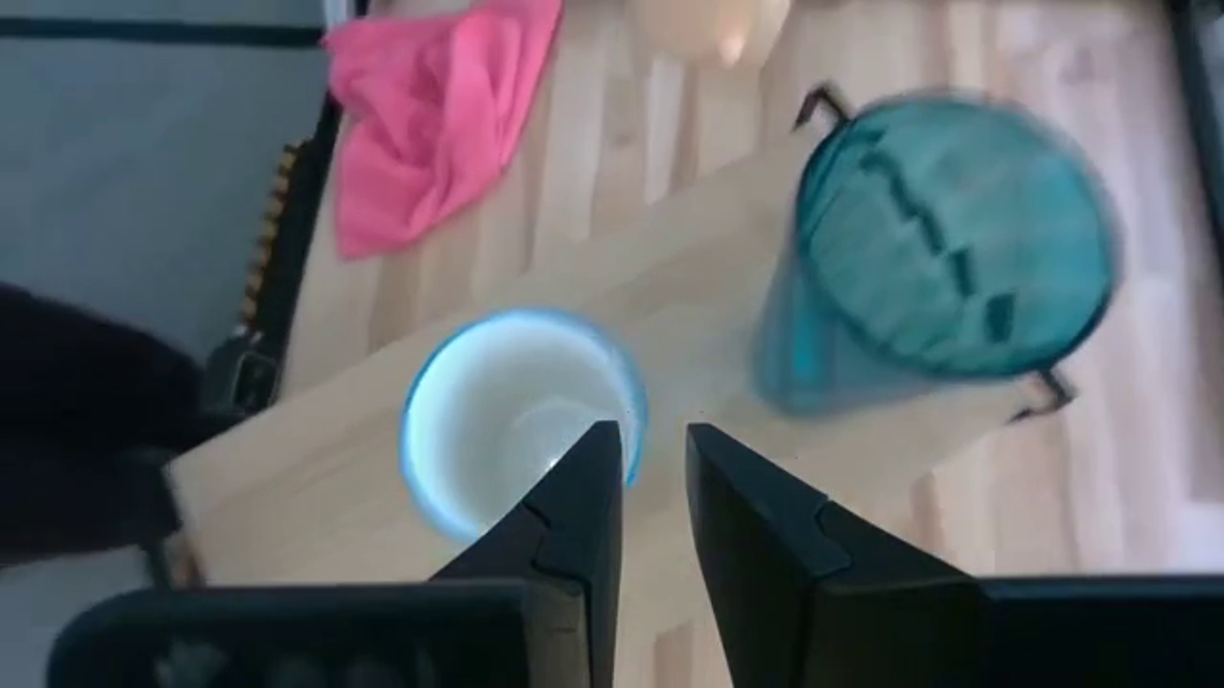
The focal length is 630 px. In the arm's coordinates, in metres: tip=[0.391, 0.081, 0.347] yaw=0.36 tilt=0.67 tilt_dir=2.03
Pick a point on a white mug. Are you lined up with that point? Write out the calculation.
White mug: pixel (528, 375)
Spot straight below the gripper: (660, 511)
Offset right in the picture ~ -0.054 m
Offset up in the picture ~ 0.050 m
Picture right, in the arm's axes = (cos(yaw), sin(yaw)) = (cos(0.36), sin(0.36)) = (0.936, 0.352)
Picture up, in the arm's axes = (-sin(yaw), cos(yaw)) = (-0.352, 0.936)
Move = offset right * picture right + offset up * picture up = -0.054 * (0.936, 0.352) + 0.050 * (-0.352, 0.936) = (-0.068, 0.028) m
Target = tip + move = (0.391, 0.081) + (-0.068, 0.028) = (0.323, 0.109) m
Length of the move = sqrt((-0.068)**2 + 0.028**2) = 0.074 m
Lined up (within 0.02 m)? 0.074 >= 0.02, so no
